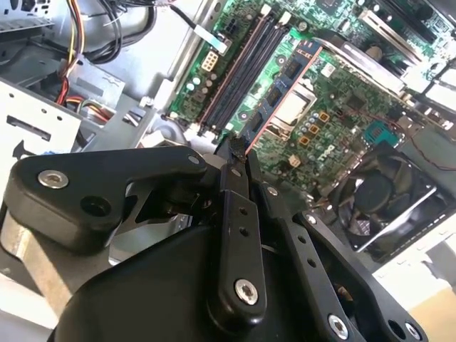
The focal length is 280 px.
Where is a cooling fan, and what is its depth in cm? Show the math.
Position in the image: (384, 192)
Endpoints: (345, 230), (409, 163)
Size in the image = √((409 - 345)² + (230 - 163)²) = 93 px
True size ≈ 9.0 cm
Depth = focal length · true size / size in the image = 280 · 9.0 / 93 = 27.1 cm
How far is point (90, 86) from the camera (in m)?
0.28
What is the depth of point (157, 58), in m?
0.32
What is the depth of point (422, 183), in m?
0.24
